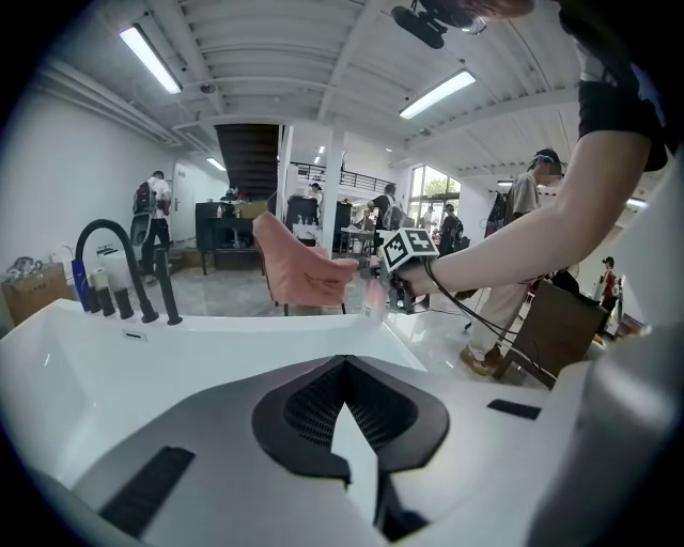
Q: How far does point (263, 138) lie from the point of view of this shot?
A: 256.9 centimeters
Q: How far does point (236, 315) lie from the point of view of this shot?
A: 134.2 centimeters
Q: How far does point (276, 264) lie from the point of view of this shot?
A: 103.7 centimeters
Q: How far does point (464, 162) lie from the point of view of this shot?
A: 281.3 centimeters
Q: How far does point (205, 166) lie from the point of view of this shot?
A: 358.1 centimeters
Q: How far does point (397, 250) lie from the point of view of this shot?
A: 29.4 centimeters
